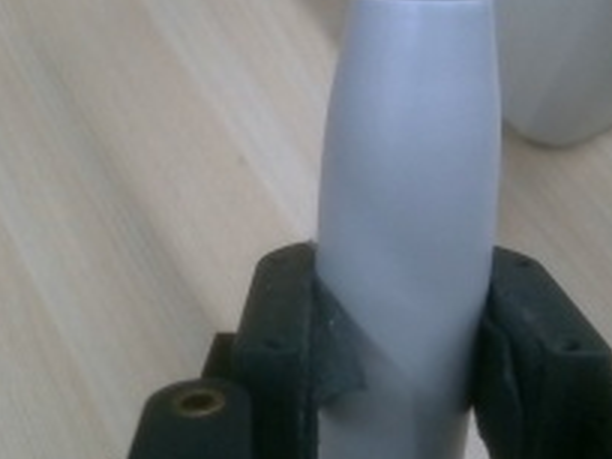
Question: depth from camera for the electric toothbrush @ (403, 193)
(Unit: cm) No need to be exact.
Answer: 8

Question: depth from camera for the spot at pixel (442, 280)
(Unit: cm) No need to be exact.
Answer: 8

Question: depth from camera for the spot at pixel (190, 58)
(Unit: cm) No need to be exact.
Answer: 25

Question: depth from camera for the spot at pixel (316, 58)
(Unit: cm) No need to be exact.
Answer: 25

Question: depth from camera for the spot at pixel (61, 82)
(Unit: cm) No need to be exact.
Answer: 24

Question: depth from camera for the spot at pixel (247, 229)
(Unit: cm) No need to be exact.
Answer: 22

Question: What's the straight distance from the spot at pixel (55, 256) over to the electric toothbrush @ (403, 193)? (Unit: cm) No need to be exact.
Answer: 17

